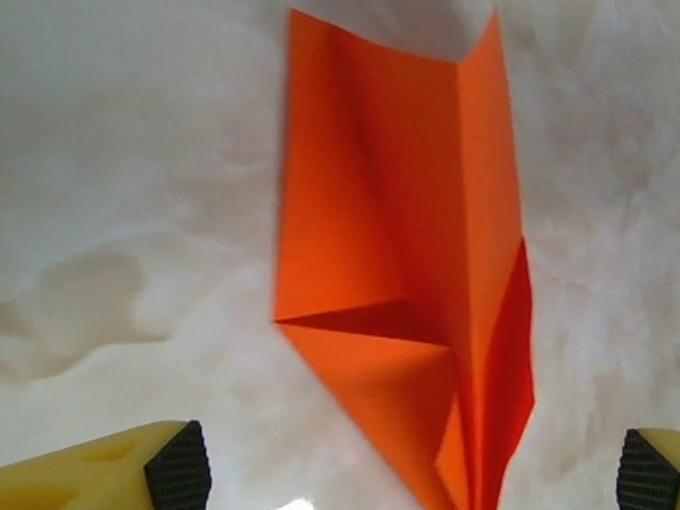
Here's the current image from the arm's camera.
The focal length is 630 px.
Distance from the claw tips to the orange paper at [404, 301] is estimated at 12 cm.
